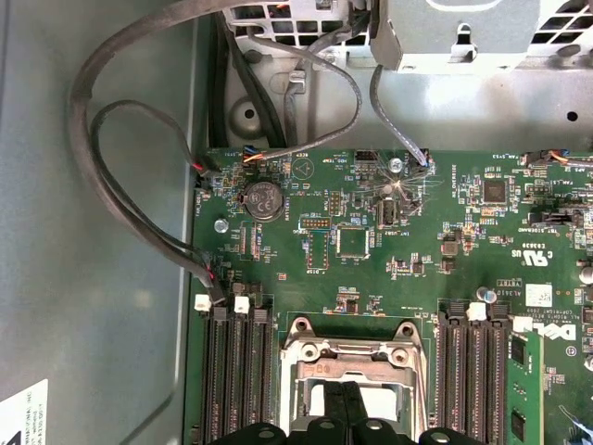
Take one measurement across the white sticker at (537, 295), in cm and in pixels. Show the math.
True span ≈ 1.3 cm
Edges: (525, 295), (551, 295)
Apparent span = 551 - 525 = 26 px
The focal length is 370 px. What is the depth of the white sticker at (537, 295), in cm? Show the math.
Depth = focal length · true span / apparent span = 370 · 1.3 / 26 = 18.5 cm
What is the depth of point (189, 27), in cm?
19.9
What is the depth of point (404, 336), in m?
0.191
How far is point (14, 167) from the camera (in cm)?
9.1
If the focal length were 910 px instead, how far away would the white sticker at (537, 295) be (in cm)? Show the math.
Depth = focal length · true span / apparent span = 910 · 1.3 / 26 = 45.5 cm
